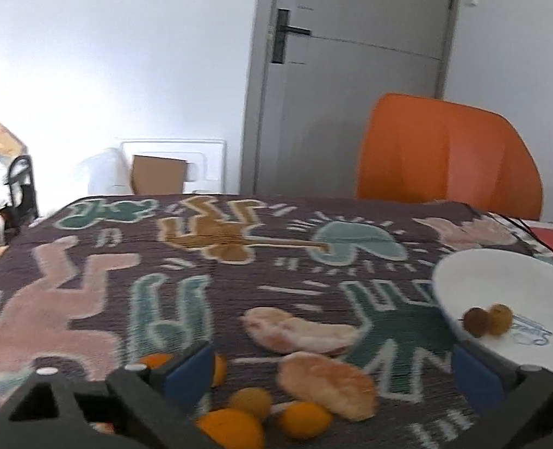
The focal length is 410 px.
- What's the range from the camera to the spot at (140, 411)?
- Looks like 0.076 m.
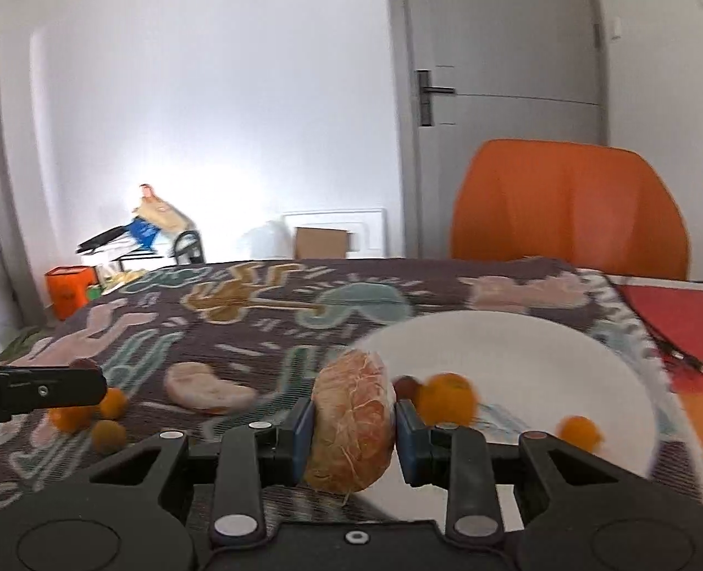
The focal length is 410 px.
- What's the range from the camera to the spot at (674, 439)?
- Looks like 0.181 m.
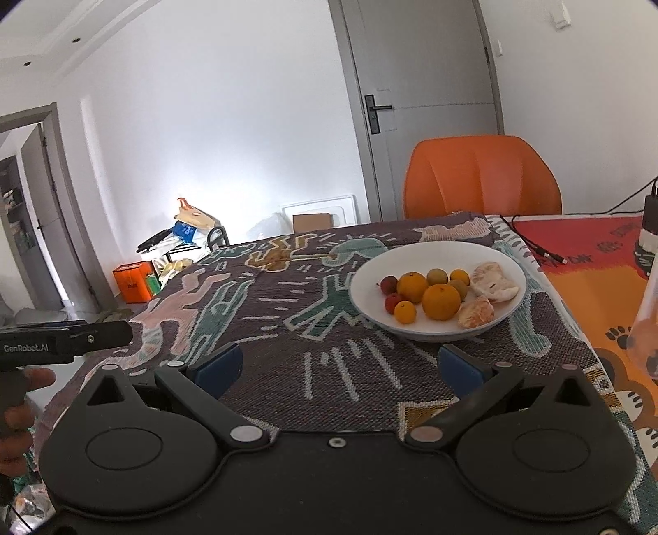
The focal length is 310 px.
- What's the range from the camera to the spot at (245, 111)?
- Looks like 1.667 m.
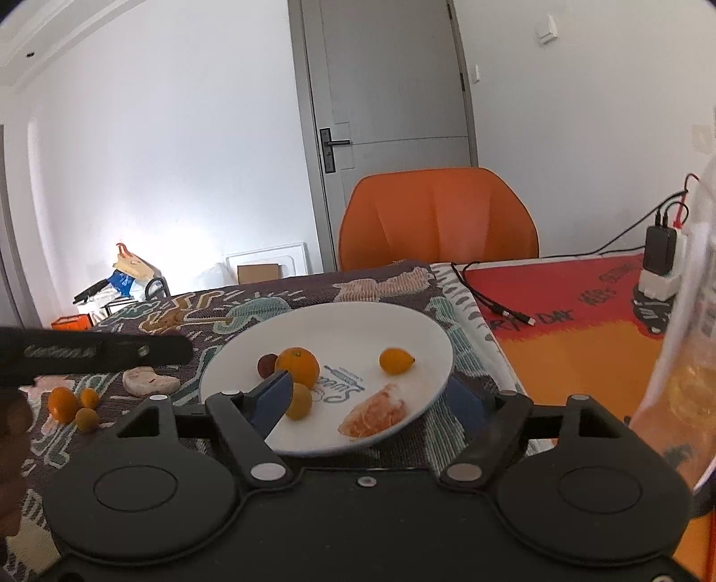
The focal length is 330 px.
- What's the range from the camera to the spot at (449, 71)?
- Looks like 1.425 m.
